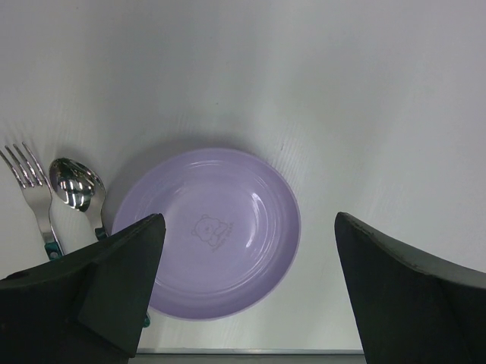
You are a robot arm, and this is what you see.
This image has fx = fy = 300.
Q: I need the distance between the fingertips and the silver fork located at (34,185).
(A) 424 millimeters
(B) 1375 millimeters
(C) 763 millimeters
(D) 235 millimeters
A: D
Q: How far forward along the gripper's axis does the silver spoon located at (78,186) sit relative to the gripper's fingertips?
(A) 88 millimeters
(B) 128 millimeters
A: A
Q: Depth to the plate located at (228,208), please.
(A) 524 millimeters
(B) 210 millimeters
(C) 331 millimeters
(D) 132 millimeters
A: C
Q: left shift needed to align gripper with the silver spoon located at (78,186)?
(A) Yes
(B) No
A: A
